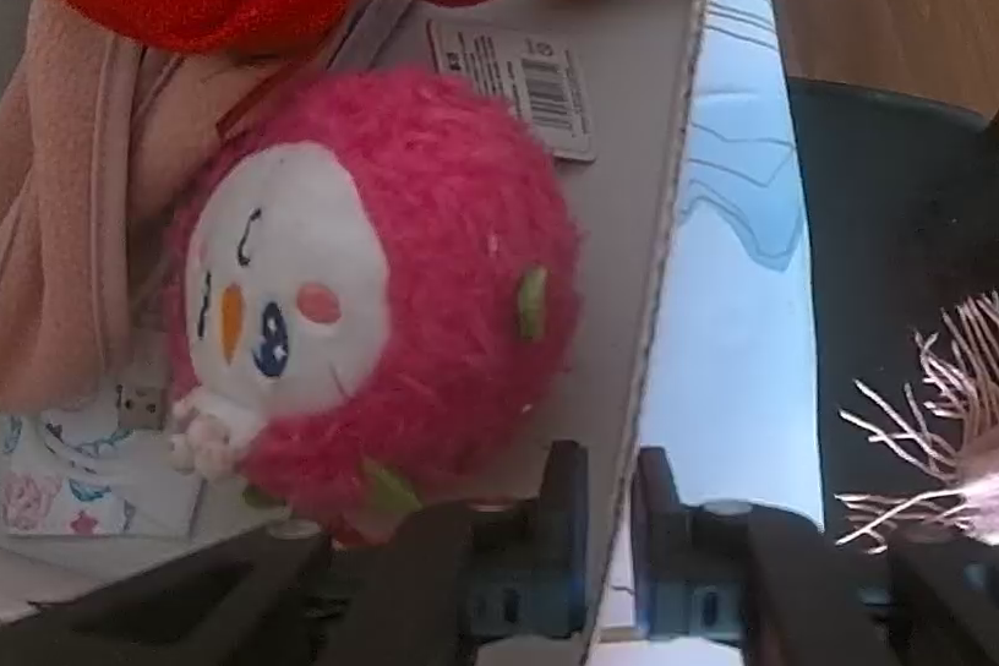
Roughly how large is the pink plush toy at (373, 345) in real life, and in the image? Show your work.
Physical size: about 8.3 cm
Edges: (373, 74), (373, 506)
Size in pixels = 506 - 74 = 432 px
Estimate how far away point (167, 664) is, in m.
0.060
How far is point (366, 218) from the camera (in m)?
0.155
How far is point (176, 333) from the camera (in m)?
0.182
